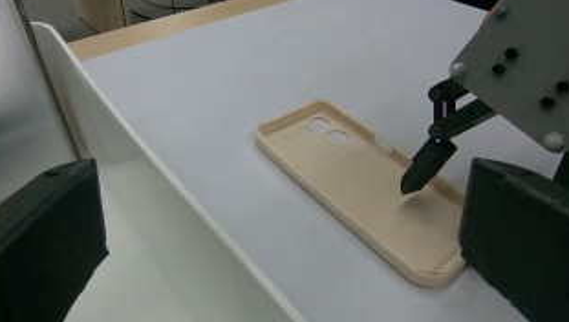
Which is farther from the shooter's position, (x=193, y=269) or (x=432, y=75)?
(x=432, y=75)

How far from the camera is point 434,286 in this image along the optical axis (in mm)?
237

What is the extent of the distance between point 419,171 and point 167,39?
0.321 metres

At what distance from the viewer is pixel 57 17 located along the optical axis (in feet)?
6.493

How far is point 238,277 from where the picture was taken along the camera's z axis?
5.29 inches

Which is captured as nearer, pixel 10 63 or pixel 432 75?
pixel 10 63

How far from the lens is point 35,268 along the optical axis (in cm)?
6.6

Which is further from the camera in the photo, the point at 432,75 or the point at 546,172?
the point at 432,75

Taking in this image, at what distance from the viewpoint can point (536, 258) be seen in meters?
0.080

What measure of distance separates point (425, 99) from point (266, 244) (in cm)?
23.5

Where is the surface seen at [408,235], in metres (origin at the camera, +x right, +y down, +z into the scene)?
(0.079, 0.048, 0.265)

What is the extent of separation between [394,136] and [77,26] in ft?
6.773

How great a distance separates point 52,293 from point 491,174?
0.092 m

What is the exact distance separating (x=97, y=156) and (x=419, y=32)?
0.421 metres

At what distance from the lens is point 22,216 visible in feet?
0.212

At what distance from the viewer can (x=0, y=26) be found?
22.1cm

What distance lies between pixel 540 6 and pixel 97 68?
1.207 ft

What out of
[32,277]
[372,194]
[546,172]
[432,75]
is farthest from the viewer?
[432,75]

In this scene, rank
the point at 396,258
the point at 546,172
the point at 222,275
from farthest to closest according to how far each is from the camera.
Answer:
the point at 546,172, the point at 396,258, the point at 222,275

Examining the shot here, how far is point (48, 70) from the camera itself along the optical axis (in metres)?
0.244

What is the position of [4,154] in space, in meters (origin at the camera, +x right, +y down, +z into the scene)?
(-0.177, -0.004, 0.235)

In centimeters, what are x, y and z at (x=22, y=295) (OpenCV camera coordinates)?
(-4.3, 2.2, 6.3)

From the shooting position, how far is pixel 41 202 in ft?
0.229
